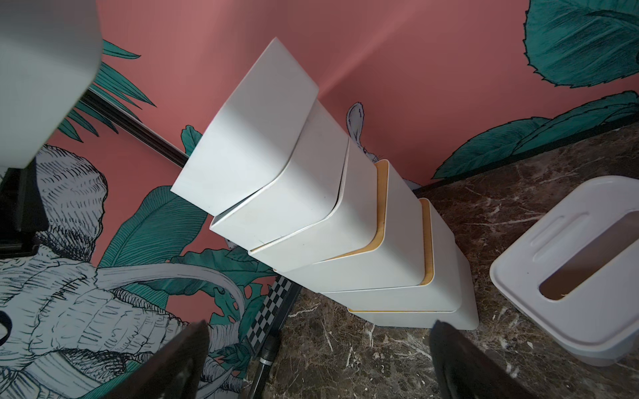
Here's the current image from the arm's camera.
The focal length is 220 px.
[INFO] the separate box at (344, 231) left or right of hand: right
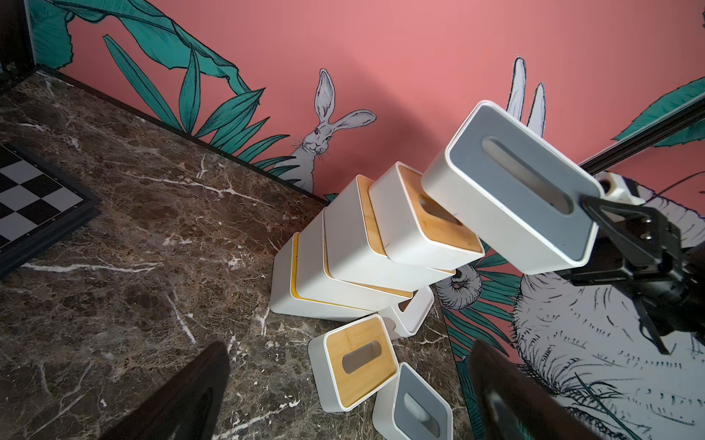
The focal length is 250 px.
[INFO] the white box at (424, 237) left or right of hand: right
